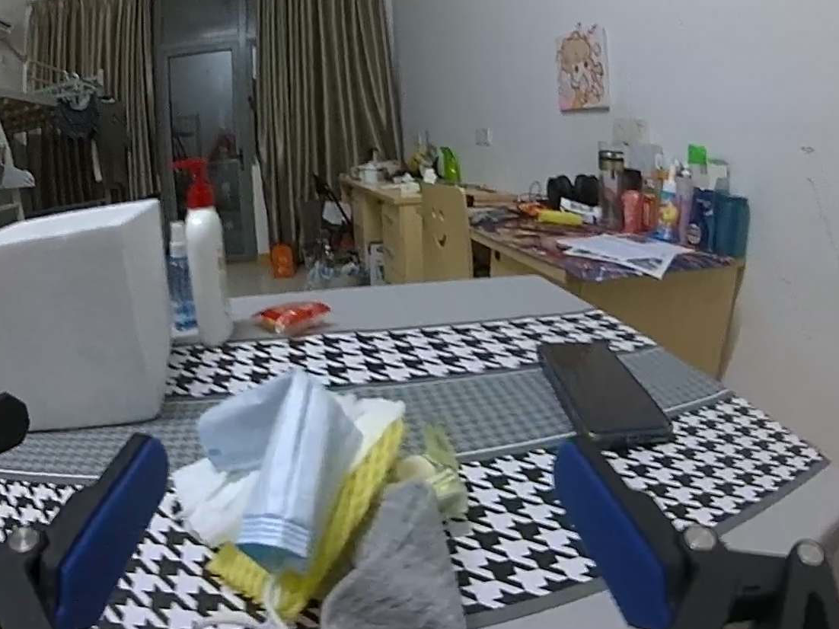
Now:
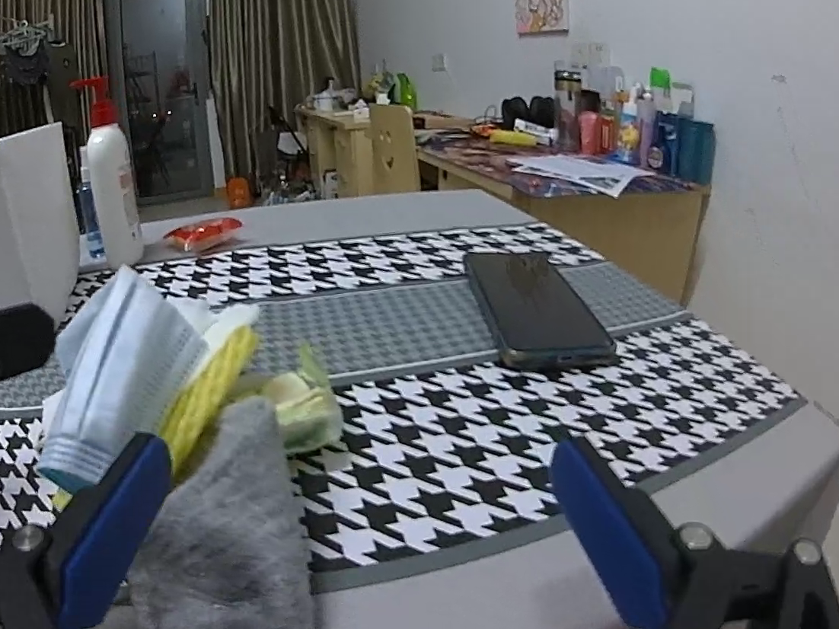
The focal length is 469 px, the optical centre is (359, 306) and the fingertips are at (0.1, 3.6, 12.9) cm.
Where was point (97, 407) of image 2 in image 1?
[296, 491]
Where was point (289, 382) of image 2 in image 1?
[418, 463]
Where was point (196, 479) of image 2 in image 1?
[384, 546]
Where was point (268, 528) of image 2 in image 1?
[439, 581]
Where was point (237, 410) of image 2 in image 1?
[396, 489]
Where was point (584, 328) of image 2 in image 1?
[645, 410]
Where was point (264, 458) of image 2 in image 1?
[433, 527]
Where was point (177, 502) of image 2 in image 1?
[372, 565]
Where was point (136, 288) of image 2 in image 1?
[311, 386]
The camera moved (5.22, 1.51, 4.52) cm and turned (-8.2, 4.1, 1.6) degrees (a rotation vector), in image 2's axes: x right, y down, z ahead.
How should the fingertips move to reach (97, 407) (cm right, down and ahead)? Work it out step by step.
Match in image 1: (296, 491)
Lens distortion: too large to triangulate
Estimated depth: about 13.6 cm
Right of the camera: about -8.8 cm
Down from the camera: about 3.4 cm
Offset = (right, down, depth) - fingertips = (-8.8, 3.4, 13.6) - (0.1, 3.6, 12.9) = (-8.9, -0.2, 0.7) cm
Would the fingertips close on that exact spot? no
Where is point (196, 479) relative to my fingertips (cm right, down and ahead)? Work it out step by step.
Match in image 1: (384, 546)
Lens distortion: too large to triangulate
Estimated depth: about 13.7 cm
Right of the camera: about -5.3 cm
Down from the camera: about 5.6 cm
Offset = (right, down, depth) - fingertips = (-5.3, 5.6, 13.7) - (0.1, 3.6, 12.9) = (-5.4, 2.0, 0.8) cm
Would the fingertips close on that exact spot? no
